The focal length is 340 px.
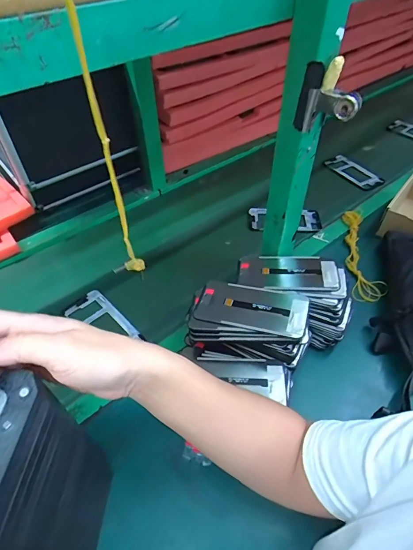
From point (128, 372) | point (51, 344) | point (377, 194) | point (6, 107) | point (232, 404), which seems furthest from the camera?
point (377, 194)

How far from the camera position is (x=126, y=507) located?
412 mm

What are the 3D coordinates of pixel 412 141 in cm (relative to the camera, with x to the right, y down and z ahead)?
(64.3, -41.8, 106.7)

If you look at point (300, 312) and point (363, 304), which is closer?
point (300, 312)

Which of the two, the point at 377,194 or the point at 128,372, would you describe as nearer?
the point at 128,372

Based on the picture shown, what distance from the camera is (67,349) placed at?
0.240 meters

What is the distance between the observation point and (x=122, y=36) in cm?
27.2

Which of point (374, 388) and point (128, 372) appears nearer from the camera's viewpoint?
point (128, 372)

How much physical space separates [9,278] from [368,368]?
67.9 cm

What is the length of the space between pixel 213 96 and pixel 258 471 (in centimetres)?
91.4

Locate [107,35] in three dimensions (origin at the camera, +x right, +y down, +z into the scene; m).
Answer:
(-0.079, -0.191, 0.273)

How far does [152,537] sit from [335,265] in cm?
45.0

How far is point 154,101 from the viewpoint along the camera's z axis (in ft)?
2.302

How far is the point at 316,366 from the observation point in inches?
20.83

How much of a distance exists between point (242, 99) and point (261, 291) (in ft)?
1.975

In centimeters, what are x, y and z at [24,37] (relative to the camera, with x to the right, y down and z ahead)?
(-12.0, -15.6, 22.4)

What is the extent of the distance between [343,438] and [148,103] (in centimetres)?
67.4

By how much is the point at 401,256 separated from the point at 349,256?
0.093m

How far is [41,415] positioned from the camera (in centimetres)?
25.0

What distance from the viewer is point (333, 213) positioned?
79.2 centimetres

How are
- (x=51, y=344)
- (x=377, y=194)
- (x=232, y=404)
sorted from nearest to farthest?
(x=51, y=344) < (x=232, y=404) < (x=377, y=194)

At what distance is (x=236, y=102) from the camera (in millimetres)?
910

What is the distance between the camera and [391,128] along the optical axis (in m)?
1.105
